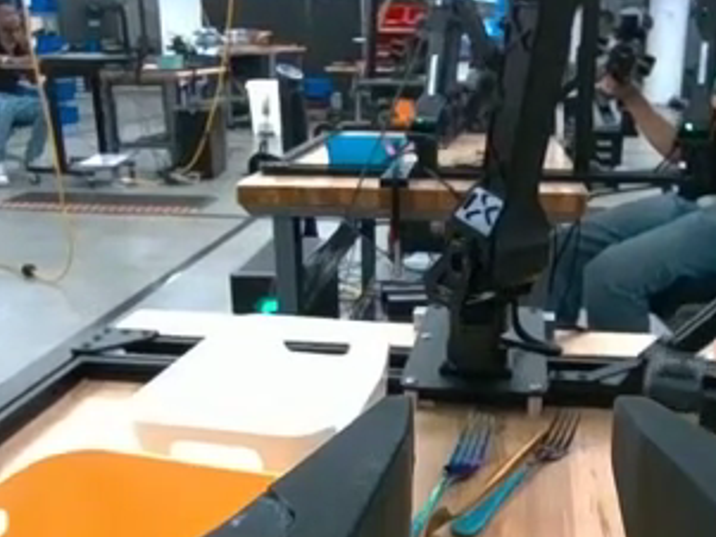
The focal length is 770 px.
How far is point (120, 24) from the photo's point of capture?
5341 mm

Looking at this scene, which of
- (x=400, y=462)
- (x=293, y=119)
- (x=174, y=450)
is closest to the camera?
(x=400, y=462)

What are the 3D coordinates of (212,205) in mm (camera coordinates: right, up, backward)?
(-917, 404, -5156)

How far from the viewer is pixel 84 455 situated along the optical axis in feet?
1.497

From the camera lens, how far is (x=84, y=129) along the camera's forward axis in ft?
18.919

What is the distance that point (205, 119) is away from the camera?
18.350ft

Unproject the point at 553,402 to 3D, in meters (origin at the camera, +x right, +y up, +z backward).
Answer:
(0.172, -0.118, -0.659)

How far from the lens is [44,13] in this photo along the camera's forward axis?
5.395m

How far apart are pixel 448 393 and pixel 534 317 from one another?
15.4 cm

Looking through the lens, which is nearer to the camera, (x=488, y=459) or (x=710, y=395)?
(x=710, y=395)

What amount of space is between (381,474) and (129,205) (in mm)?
5343

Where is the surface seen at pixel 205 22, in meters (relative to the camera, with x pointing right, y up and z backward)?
(-0.983, 1.623, -5.305)

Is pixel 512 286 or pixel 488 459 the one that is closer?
pixel 488 459

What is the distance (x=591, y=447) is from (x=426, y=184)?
3.961ft

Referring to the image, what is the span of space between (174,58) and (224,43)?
0.404 m

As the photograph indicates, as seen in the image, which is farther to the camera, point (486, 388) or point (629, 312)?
point (629, 312)

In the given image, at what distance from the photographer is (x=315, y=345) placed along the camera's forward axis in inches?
24.40

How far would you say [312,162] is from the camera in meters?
2.005

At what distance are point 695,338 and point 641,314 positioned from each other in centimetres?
113.9

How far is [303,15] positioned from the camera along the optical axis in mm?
5130

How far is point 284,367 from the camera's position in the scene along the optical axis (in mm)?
578

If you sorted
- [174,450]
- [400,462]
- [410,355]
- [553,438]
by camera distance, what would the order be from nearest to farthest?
[400,462], [174,450], [553,438], [410,355]

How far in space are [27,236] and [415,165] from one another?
3.225 meters
